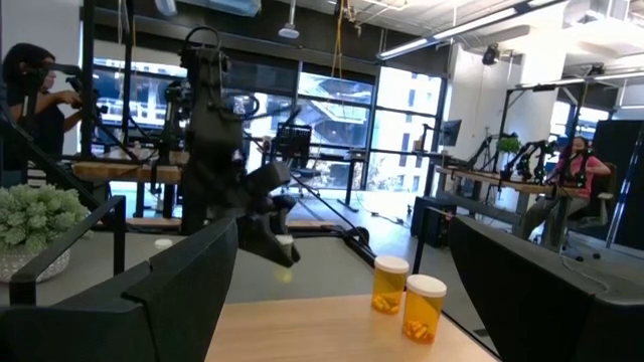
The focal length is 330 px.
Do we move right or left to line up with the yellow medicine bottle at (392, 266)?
right
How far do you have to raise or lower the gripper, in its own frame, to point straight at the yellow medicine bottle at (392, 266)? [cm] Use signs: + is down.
20.0
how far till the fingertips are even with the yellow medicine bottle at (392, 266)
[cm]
26.5
